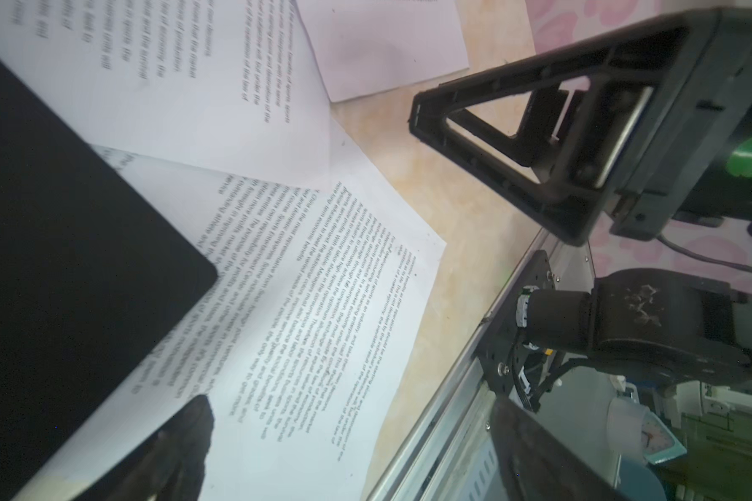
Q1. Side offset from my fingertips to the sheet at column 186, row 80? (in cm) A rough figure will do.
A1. 8 to the left

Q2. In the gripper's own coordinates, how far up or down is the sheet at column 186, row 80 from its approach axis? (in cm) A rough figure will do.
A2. 9 up

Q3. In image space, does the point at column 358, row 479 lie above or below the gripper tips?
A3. below

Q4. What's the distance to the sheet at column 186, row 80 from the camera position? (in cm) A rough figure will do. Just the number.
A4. 14

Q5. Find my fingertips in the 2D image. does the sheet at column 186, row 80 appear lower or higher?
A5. higher

